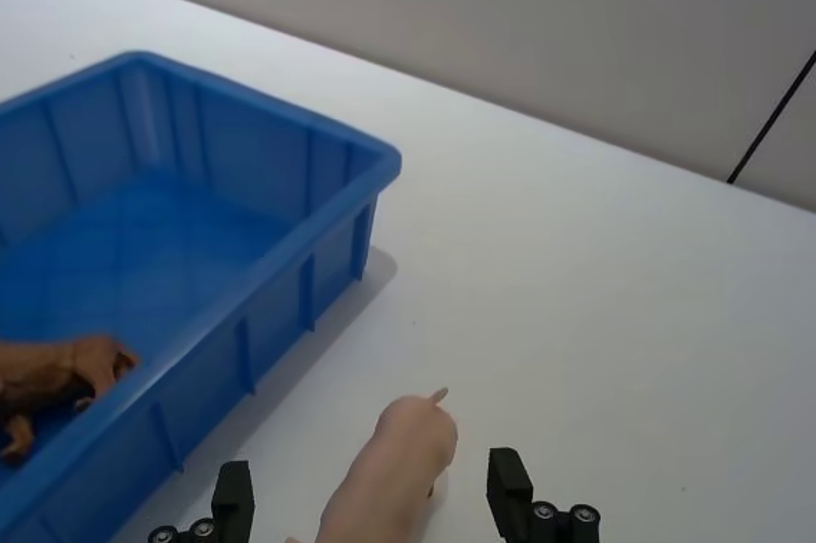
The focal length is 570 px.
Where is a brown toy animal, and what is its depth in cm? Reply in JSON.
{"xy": [5, 377], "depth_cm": 21.1}
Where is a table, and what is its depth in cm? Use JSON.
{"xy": [644, 269], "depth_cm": 34.5}
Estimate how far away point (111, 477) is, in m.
0.184
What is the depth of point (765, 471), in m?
0.252
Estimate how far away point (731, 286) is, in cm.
34.2
